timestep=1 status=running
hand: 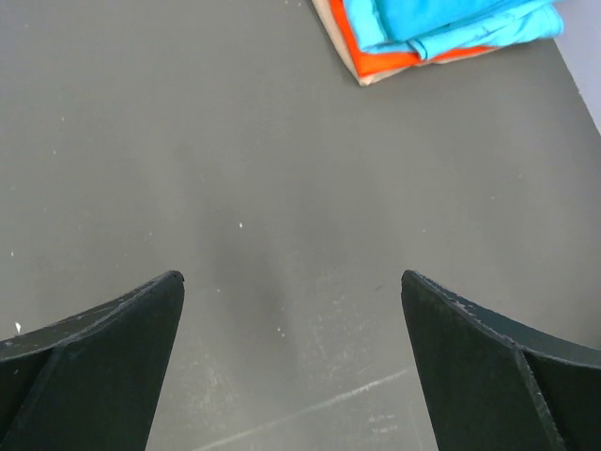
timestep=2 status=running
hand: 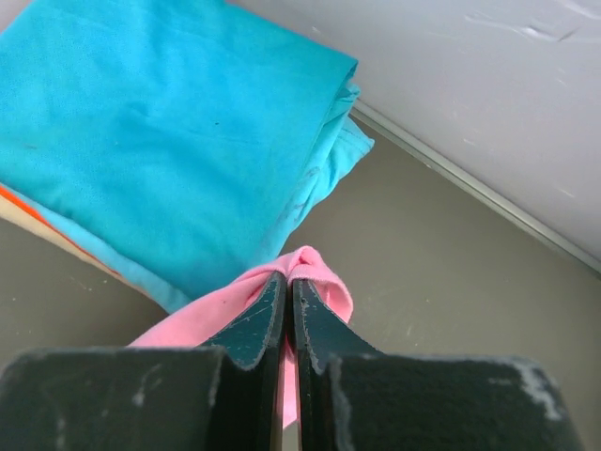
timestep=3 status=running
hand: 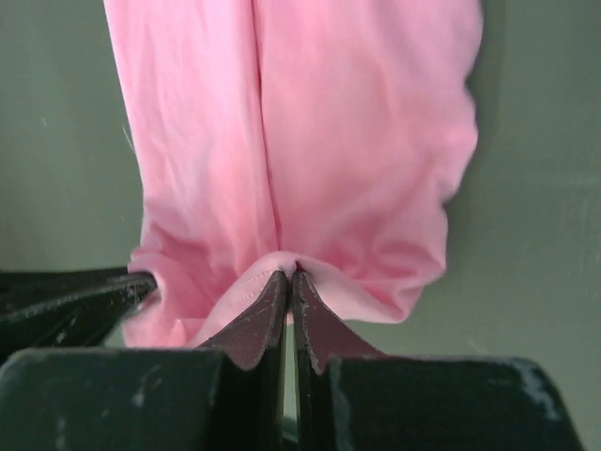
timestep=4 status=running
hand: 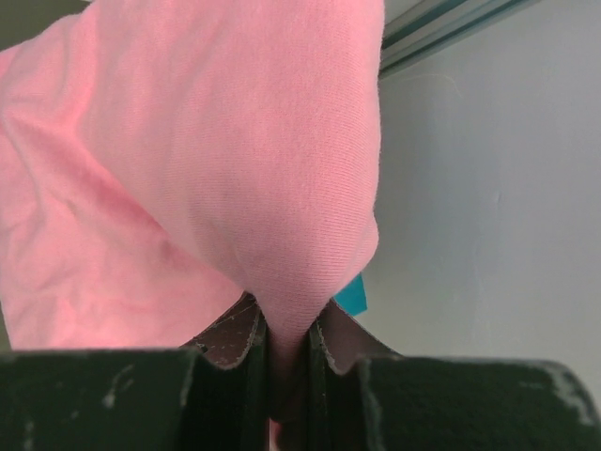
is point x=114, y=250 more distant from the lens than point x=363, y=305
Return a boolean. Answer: False
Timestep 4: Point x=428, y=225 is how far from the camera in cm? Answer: 31
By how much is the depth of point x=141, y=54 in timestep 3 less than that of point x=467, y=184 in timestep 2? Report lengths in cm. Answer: 8
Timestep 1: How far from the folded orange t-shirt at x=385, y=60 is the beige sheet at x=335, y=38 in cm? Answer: 5
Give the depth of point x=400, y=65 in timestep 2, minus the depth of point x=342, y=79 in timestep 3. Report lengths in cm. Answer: 11
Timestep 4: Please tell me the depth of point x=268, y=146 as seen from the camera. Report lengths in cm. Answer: 10
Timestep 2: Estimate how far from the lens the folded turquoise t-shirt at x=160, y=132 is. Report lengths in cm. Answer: 24
